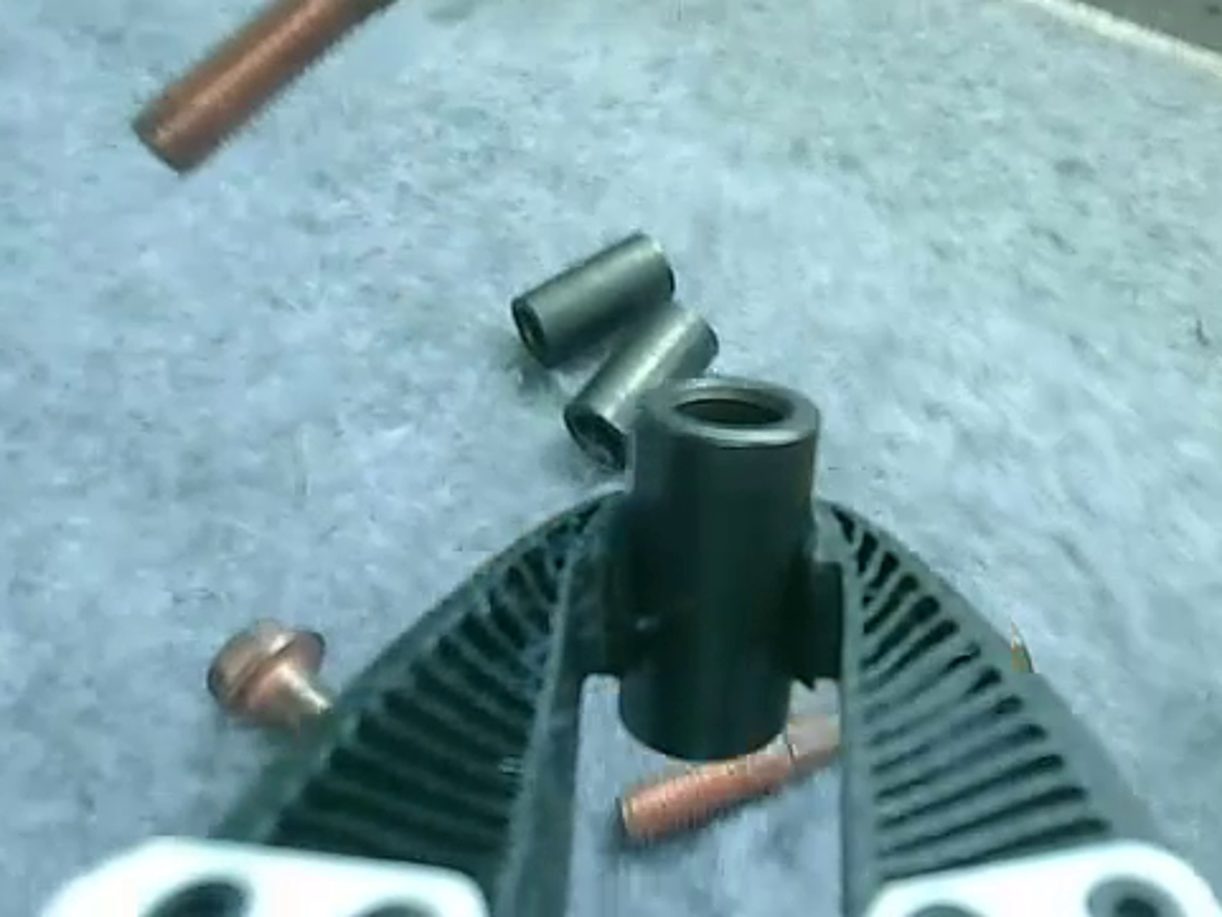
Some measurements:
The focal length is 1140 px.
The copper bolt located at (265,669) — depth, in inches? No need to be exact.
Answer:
8
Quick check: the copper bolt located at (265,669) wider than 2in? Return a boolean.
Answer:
false
